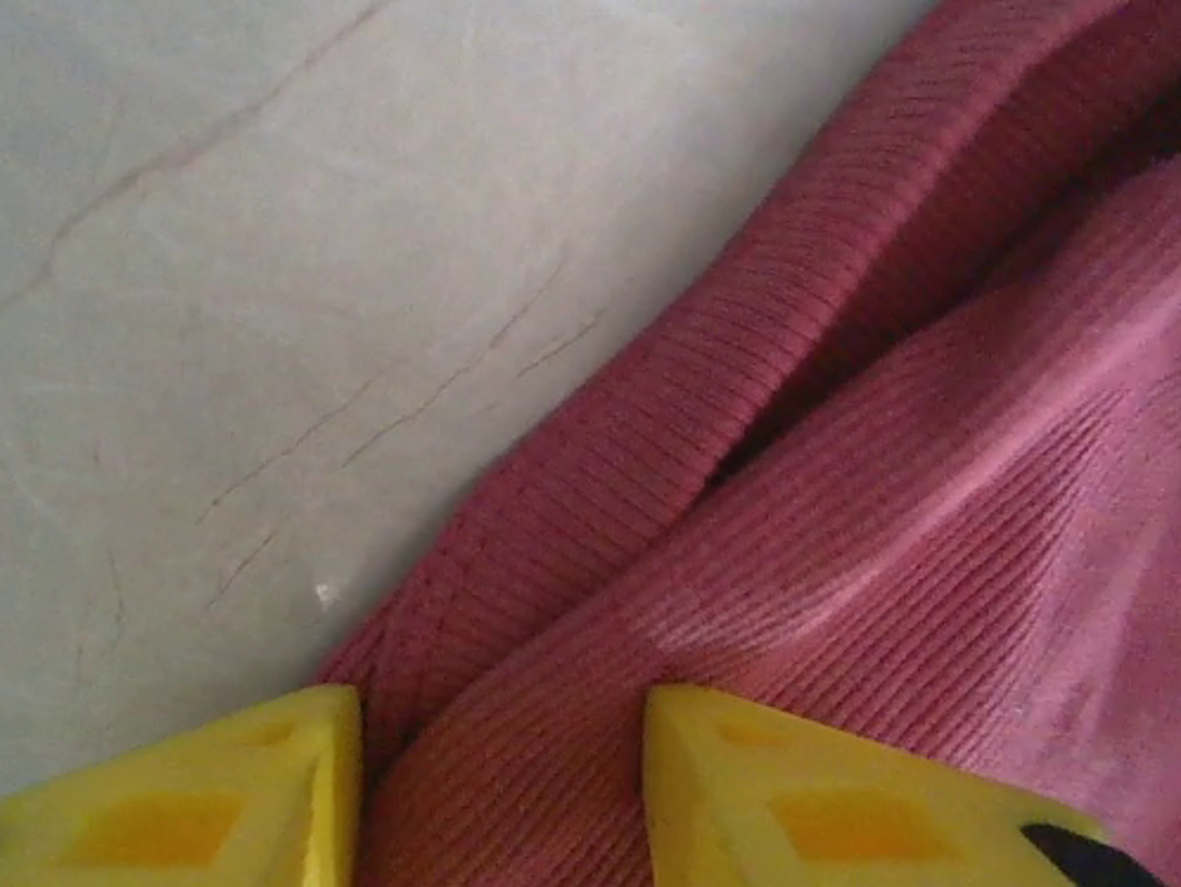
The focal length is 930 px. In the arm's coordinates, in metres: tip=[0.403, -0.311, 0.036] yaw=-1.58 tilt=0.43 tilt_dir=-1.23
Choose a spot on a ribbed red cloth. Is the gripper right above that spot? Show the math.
Ribbed red cloth: pixel (918, 487)
Spot straight below the gripper: (504, 734)
Gap right in the picture ≈ 0.039 m
Gap up in the picture ≈ 0.024 m
Picture right, in the arm's axes = (cos(yaw), sin(yaw)) = (cos(-1.58), sin(-1.58)) = (-0.009, -1.000)
Picture up, in the arm's axes = (-sin(yaw), cos(yaw)) = (1.000, -0.009)
Move = gap right * picture right + gap up * picture up = 0.039 * (-0.009, -1.000) + 0.024 * (1.000, -0.009) = (0.024, -0.039) m
New position = tip + move = (0.403, -0.311) + (0.024, -0.039) = (0.427, -0.350) m
Length of the move = sqrt(0.024^2 + (-0.039)^2) = 0.046 m
Lined up (within 0.02 m)? 0.046 >= 0.02, so no
